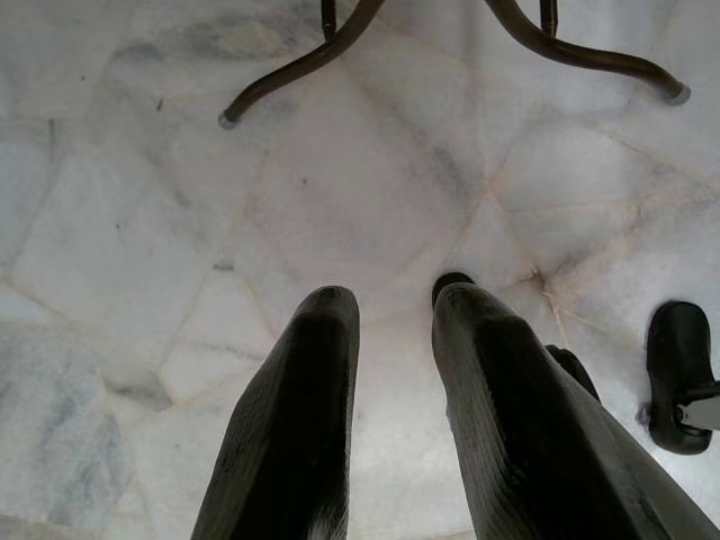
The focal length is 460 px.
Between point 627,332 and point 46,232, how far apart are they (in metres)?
0.946

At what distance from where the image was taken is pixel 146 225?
2.462 ft

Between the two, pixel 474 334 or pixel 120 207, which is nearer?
pixel 474 334

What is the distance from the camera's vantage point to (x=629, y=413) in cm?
61.8

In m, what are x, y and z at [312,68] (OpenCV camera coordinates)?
(-0.065, -0.254, 0.577)

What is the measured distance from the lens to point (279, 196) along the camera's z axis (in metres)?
0.709

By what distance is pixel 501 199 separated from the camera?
2.146ft

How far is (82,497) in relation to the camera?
0.758 m

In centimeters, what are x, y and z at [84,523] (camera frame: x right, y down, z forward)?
(-46.4, 42.7, 75.6)

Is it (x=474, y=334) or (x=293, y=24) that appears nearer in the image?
(x=474, y=334)

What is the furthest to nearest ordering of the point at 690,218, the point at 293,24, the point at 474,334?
the point at 293,24
the point at 690,218
the point at 474,334

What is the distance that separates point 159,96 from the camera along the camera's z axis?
0.764m

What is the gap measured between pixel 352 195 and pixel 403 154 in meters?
0.096

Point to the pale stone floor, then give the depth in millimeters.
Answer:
[170,226], 741 millimeters

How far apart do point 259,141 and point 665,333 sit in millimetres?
647

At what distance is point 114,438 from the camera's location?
0.750 meters

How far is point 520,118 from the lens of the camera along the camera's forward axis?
0.655m

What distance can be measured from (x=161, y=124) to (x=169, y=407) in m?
0.467
